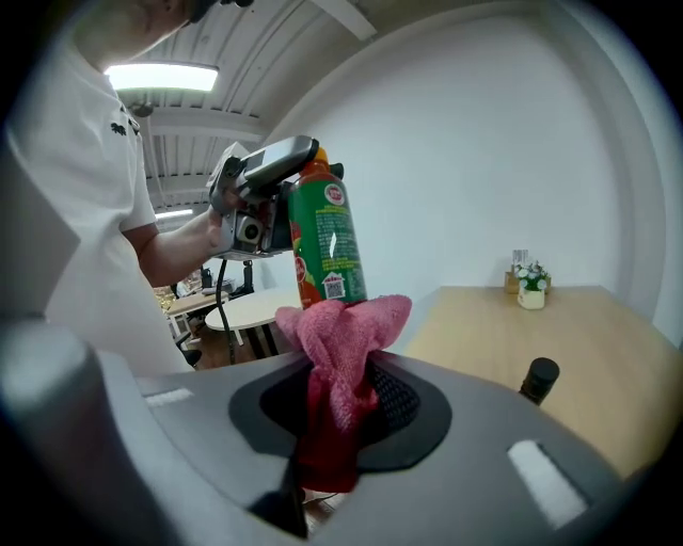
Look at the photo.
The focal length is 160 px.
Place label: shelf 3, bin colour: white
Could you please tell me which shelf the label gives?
Shelf 3

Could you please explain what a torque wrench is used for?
A torque wrench is used to tighten bolts or nuts to a specific torque.

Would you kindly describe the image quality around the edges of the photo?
Fisheye distortion with dark corners

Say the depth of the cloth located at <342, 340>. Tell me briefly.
Roughly 8.6 cm.

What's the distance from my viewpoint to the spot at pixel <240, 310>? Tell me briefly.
106.3 cm.

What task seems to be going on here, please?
Possibly wiping a bottle with a cloth

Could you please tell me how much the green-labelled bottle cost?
I'm sorry, but the photo doesn't show what the bottle cost.

